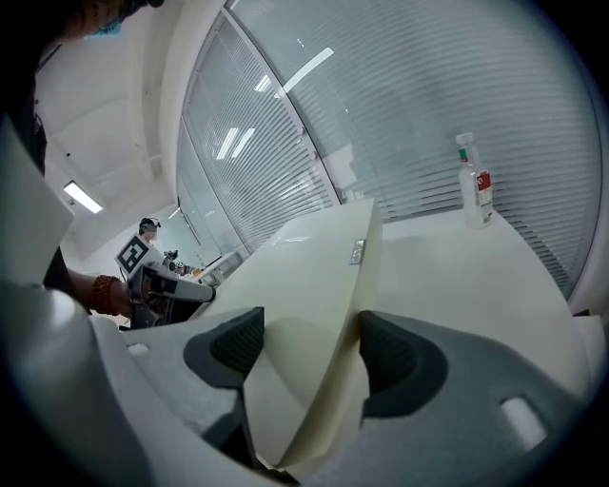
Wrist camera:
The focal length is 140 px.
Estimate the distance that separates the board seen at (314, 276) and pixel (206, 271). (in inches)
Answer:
Approximately 67.9 inches.
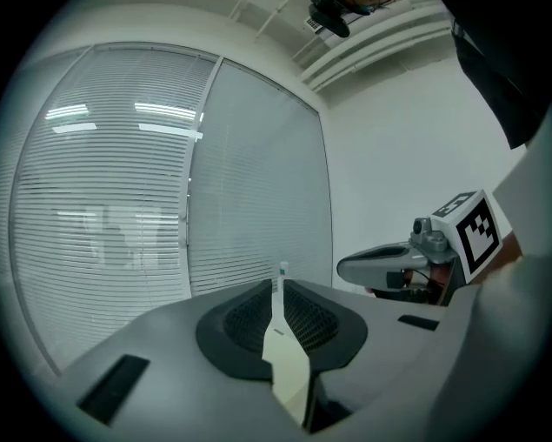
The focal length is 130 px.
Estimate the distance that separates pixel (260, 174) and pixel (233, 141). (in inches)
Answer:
Approximately 9.4 inches.
